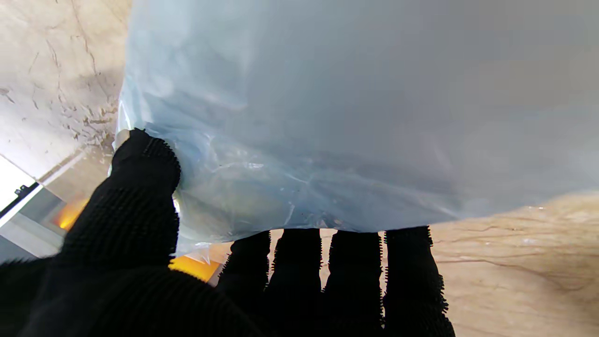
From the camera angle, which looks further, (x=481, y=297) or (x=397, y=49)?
(x=481, y=297)

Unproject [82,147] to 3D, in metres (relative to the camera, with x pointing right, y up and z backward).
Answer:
(-0.292, 0.041, -0.352)

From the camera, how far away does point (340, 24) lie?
9.8 centimetres

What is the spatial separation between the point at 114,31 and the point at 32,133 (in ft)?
1.23

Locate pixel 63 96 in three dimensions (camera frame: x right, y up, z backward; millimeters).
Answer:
(-237, 83, -260)

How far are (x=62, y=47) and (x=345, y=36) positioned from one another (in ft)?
0.76

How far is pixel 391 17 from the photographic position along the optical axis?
0.09 m

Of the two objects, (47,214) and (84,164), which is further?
(47,214)

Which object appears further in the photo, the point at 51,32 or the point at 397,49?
the point at 51,32

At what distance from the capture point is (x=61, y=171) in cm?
49.8

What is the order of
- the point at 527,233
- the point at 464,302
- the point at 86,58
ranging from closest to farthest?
the point at 527,233 < the point at 86,58 < the point at 464,302

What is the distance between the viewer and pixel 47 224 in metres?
0.73

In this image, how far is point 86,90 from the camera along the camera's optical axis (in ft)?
0.77

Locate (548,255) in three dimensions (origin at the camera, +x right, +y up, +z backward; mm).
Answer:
(165, -50, -162)

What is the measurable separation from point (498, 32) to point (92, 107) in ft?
1.05

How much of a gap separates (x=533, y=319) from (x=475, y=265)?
98 mm

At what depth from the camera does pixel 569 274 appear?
0.17 m

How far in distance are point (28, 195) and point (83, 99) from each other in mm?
812

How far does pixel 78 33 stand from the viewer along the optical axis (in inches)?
7.10

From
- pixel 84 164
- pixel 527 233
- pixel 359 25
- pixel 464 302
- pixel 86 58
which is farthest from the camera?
pixel 84 164

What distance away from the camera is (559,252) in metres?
0.16

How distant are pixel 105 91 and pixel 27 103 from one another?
18.7 cm

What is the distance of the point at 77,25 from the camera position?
0.17 m
